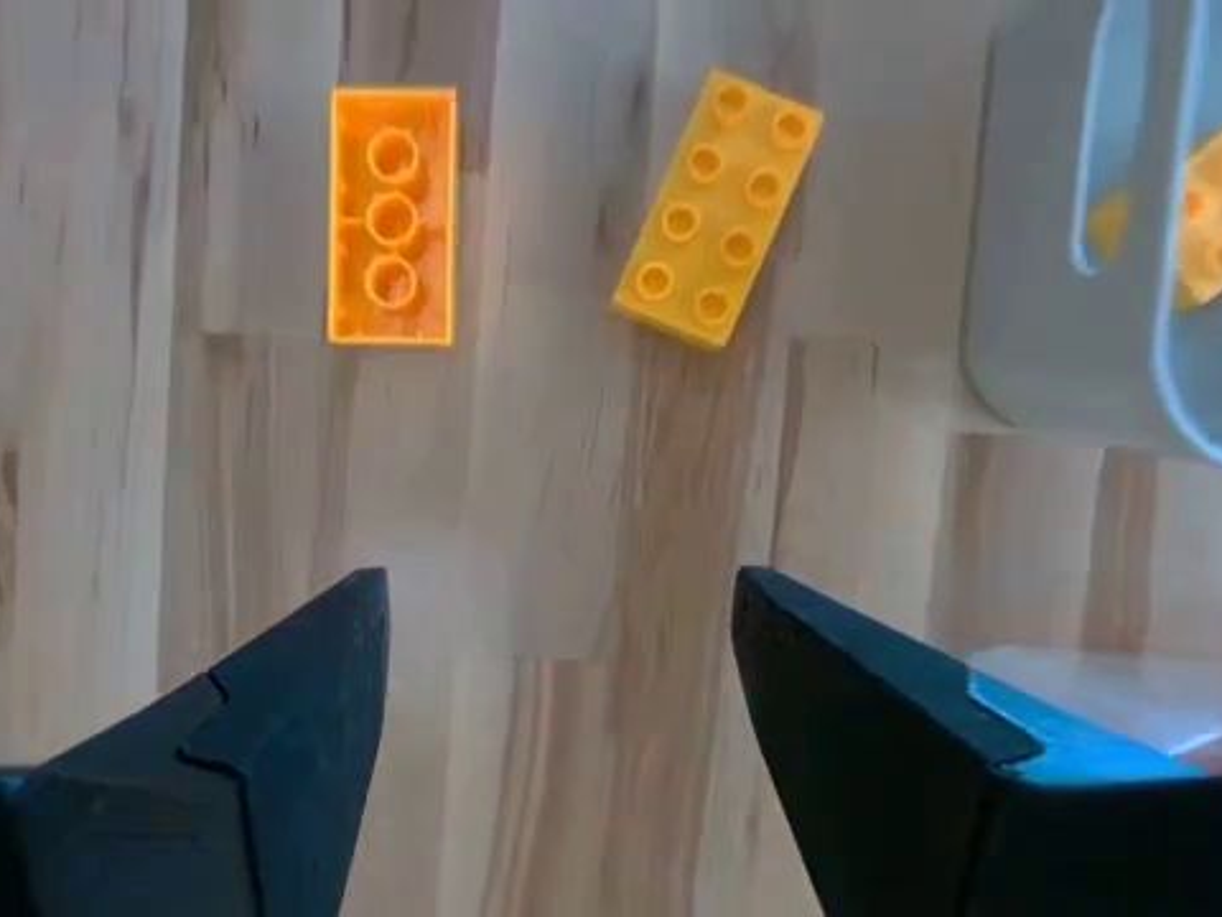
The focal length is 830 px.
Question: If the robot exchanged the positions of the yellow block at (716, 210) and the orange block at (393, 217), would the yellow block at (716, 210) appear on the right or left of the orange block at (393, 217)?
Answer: Left.

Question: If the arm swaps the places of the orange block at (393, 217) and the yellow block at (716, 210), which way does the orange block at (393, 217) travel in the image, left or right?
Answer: Right.

